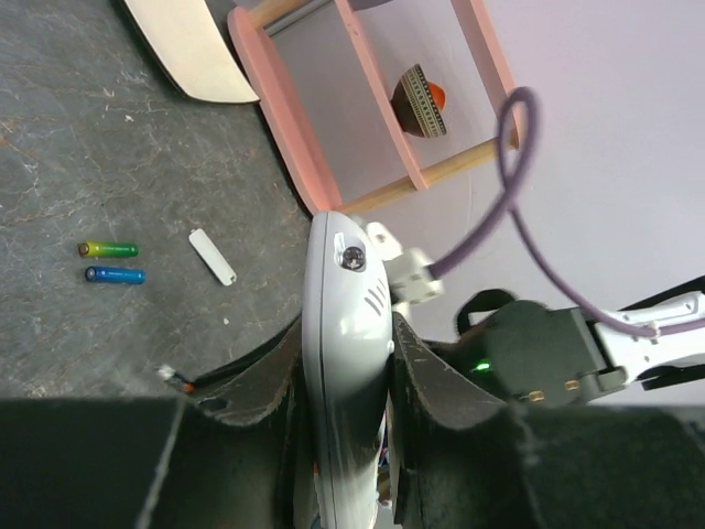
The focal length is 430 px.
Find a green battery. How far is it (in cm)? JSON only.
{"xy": [89, 248], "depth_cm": 28.5}
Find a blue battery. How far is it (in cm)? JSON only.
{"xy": [96, 274], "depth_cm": 28.1}
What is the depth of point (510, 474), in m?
0.04
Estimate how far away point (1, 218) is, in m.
0.25
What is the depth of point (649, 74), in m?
0.73
